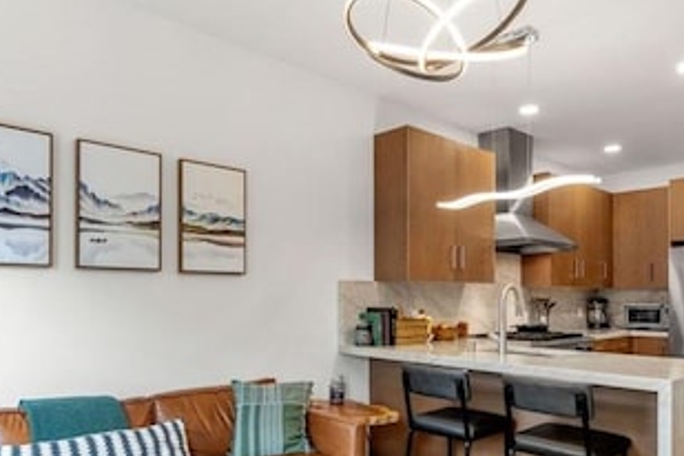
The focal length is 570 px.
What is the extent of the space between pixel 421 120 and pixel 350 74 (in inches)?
41.8

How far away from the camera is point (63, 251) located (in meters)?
2.87

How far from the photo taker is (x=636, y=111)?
15.6 feet

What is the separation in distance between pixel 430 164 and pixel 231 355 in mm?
1985

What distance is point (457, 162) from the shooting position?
446 cm

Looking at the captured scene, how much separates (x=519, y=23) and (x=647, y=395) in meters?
2.12

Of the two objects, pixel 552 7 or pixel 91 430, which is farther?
pixel 552 7

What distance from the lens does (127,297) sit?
3065 millimetres

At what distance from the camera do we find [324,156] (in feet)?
13.4

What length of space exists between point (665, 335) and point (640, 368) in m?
3.82

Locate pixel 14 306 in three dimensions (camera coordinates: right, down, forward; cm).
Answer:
(-153, 38, 269)

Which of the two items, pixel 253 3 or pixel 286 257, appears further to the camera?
pixel 286 257

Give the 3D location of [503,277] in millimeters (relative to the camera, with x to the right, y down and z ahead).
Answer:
(1647, 529, 5749)

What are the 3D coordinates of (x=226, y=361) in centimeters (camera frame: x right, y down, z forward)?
(-69, 82, 341)

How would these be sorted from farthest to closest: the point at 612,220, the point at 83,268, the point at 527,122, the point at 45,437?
1. the point at 612,220
2. the point at 527,122
3. the point at 83,268
4. the point at 45,437

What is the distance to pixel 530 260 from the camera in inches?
236

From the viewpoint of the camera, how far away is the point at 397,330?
4089 millimetres

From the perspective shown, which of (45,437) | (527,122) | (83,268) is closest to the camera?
(45,437)

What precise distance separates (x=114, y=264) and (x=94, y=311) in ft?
0.85

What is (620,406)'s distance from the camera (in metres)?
2.79

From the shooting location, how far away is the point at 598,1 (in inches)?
122

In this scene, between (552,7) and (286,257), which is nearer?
(552,7)

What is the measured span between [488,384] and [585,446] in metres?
0.91
